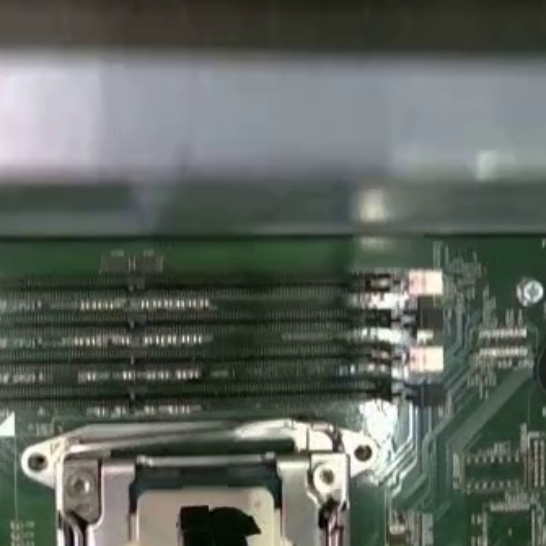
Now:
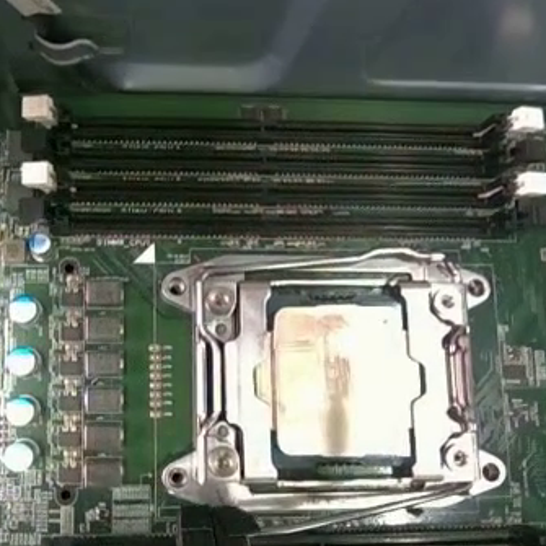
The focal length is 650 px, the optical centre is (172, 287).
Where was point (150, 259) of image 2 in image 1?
[10, 431]
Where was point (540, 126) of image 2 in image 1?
[438, 291]
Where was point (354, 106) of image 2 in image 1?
[238, 250]
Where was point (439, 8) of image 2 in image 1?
[303, 208]
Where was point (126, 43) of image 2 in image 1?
out of view
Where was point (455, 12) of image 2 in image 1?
[324, 208]
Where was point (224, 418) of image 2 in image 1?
out of view
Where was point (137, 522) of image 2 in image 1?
out of view
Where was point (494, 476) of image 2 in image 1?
out of view
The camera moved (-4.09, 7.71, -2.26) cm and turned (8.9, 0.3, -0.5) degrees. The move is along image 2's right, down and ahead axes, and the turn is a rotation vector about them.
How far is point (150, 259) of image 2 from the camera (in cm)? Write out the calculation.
Match in image 1: (10, 431)
Lens distortion: small
Without the rotation = (10, 431) rotated by (-8.9, -0.3, 0.5) degrees = (-3, 540)
Parallax in y = 540 − 259 = 281 px
Pixels from centre = 540 − 287 = 253 px
Depth = (focal length × move down − pixels from centre × move ahead) / parallax = (650 × 7.71 − 253 × (-2.26)) / 281 = (5011.5 − (-571.78)) / 281 = 5583.28 / 281 = 19.9 cm
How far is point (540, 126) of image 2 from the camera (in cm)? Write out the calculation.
Match in image 1: (438, 291)
Lens distortion: small
Without the rotation = (438, 291) rotated by (-8.9, -0.3, 0.5) degrees = (437, 395)
Parallax in y = 395 − 126 = 269 px
Pixels from centre = 395 − 287 = 108 px
Depth = (focal length × move down − pixels from centre × move ahead) / parallax = (650 × 7.71 − 108 × (-2.26)) / 269 = (5011.5 − (-244.08)) / 269 = 5255.58 / 269 = 19.5 cm
